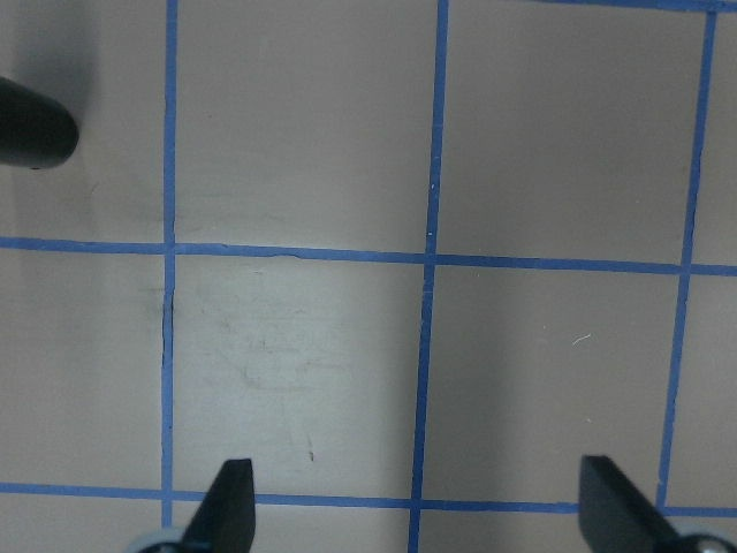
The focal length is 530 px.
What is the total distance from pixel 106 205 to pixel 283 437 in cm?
27.0

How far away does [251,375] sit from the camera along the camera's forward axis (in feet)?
1.646

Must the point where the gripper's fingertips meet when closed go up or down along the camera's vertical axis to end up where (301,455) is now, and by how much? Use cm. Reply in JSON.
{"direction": "down", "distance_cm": 11.4}

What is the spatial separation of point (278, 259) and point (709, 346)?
418 millimetres

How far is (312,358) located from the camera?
1.645 ft

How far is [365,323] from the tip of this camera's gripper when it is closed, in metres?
0.339

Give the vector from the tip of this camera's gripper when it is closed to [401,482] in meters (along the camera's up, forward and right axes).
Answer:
(-0.141, 0.354, 0.015)

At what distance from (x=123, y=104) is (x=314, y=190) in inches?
7.35

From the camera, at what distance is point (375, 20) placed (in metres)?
0.473

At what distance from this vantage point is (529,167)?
0.488m

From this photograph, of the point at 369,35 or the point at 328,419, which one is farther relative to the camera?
the point at 328,419

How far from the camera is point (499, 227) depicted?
493 millimetres

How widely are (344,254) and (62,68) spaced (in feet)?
0.987

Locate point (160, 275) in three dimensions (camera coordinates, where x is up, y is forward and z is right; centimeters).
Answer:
(0.0, 49.1, -19.6)

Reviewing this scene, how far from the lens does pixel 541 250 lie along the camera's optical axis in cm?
49.6

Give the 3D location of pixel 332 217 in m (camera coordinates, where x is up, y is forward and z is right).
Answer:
(0.054, 0.489, -0.038)

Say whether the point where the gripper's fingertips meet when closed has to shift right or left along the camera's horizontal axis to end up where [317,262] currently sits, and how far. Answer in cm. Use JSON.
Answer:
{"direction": "left", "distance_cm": 6.4}

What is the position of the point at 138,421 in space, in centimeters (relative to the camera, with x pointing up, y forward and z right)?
(-13.8, 50.3, -22.2)

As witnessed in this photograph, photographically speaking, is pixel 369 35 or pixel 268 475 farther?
pixel 268 475

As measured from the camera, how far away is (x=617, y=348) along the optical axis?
0.505m

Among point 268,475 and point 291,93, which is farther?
point 268,475

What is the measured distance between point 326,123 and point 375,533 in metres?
0.393

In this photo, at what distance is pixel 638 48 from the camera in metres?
0.480

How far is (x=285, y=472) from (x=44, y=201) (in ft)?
1.103

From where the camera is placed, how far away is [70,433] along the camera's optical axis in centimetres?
50.3
